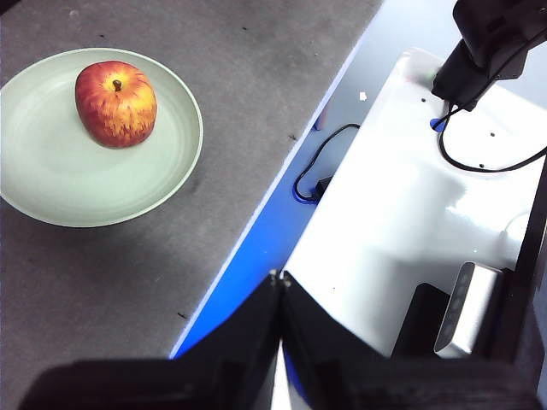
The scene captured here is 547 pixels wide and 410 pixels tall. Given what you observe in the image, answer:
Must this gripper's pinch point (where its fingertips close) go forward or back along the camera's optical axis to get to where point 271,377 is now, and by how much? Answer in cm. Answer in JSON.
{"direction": "back", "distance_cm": 2.2}

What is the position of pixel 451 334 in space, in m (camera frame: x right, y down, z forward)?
(0.121, 0.091, 0.274)

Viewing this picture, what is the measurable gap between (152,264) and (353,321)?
192 millimetres

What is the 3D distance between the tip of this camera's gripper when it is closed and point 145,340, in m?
0.243

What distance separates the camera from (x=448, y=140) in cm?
44.8

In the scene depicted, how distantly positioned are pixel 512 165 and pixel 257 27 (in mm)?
342

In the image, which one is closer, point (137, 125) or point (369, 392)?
point (369, 392)

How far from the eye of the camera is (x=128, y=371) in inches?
2.17

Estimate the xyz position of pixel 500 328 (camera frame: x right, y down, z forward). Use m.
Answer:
(0.151, 0.084, 0.267)

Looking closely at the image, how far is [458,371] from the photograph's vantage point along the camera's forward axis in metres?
0.055

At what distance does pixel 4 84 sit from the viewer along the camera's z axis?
40.1 centimetres

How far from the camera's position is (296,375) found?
9.5 cm

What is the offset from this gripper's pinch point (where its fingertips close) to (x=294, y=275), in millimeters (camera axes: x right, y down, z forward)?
(14, 39, 234)

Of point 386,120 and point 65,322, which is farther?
point 386,120

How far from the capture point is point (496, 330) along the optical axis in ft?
0.889

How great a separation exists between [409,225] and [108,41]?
388 mm

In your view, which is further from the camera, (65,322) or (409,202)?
(409,202)

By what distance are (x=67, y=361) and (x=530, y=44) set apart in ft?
1.591

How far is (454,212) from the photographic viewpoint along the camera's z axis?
0.417 meters

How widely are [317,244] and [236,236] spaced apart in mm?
80

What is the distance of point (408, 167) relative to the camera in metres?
0.428

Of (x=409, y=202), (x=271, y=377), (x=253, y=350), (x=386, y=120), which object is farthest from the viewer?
(x=386, y=120)

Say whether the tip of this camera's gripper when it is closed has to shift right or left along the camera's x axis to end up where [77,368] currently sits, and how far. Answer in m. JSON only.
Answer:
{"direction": "left", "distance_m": 0.029}

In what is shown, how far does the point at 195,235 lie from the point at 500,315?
260 millimetres

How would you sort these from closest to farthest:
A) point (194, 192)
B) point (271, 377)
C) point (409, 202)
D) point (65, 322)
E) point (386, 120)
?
point (271, 377)
point (65, 322)
point (194, 192)
point (409, 202)
point (386, 120)

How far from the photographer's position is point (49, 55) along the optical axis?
42.1 cm

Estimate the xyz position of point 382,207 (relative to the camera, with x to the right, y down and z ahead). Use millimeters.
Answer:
(108, 2, 407)
